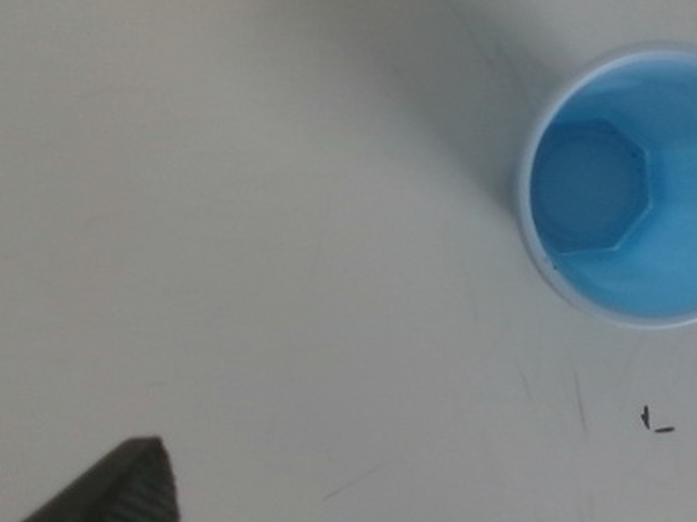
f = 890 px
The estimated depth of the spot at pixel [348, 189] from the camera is 29.4 cm.
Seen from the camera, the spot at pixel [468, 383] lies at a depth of 29.6 cm.
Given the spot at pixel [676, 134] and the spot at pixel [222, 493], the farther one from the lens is the spot at pixel [222, 493].
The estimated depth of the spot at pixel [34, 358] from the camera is 29.9 cm.
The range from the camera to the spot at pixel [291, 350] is 29.7 cm.
